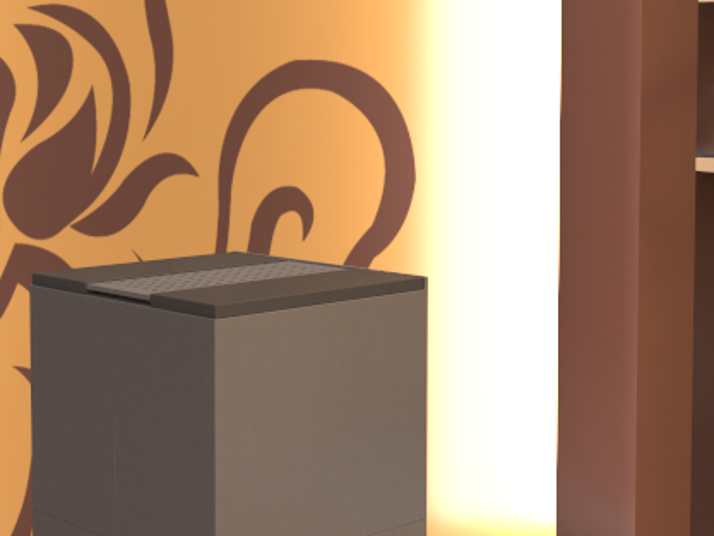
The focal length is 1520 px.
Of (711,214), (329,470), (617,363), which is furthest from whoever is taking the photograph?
(617,363)

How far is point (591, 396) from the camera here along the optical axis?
204 inches

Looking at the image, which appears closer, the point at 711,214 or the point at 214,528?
the point at 214,528

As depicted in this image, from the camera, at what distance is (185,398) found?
124 centimetres

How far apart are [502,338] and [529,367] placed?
0.16m

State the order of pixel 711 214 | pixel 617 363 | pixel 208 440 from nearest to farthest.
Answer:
pixel 208 440 → pixel 711 214 → pixel 617 363

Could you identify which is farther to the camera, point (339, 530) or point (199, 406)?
point (339, 530)

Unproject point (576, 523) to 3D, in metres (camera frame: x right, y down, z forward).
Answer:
(0.75, 0.87, 5.27)

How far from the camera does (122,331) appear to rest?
4.24 feet

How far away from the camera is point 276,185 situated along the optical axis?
3930mm

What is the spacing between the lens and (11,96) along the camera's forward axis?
3.41m

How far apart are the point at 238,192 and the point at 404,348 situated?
8.30 ft

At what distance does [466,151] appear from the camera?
437 cm

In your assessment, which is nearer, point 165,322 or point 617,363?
point 165,322

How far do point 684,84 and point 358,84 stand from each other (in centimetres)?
85

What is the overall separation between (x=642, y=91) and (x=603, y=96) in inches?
41.5

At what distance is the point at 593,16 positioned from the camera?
5.02 metres

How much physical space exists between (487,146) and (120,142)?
1249mm

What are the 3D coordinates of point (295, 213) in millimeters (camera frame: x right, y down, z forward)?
(-162, -145, 3980)

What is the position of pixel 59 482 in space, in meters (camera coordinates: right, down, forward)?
(-0.27, 0.19, 1.38)

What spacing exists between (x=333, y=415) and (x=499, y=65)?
323 cm

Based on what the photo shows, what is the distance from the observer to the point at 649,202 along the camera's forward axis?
3983 mm

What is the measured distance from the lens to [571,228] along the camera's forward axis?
5.17m
